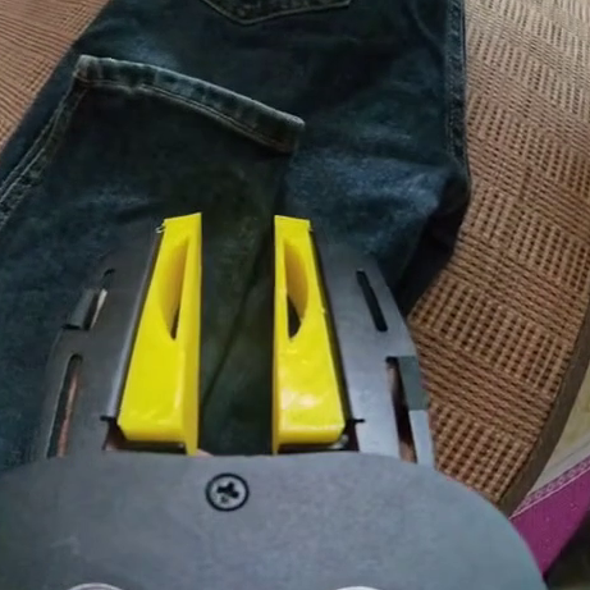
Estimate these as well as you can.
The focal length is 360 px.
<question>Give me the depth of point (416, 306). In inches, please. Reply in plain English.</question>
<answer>In this image, the depth of point (416, 306) is roughly 11.6 inches.</answer>
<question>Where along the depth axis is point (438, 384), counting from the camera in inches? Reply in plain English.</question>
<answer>In camera coordinates, point (438, 384) has a depth of 11.3 inches.</answer>
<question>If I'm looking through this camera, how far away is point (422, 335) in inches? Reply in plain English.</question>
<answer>In this image, the depth of point (422, 335) is roughly 11.5 inches.</answer>
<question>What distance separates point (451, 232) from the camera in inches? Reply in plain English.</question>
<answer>The camera sees point (451, 232) at a depth of 11.6 inches.</answer>
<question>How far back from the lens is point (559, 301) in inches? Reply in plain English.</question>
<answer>The distance from the camera to point (559, 301) is 11.5 inches.</answer>
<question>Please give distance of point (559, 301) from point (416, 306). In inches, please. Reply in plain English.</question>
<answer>The distance of point (559, 301) from point (416, 306) is about 5.7 inches.</answer>
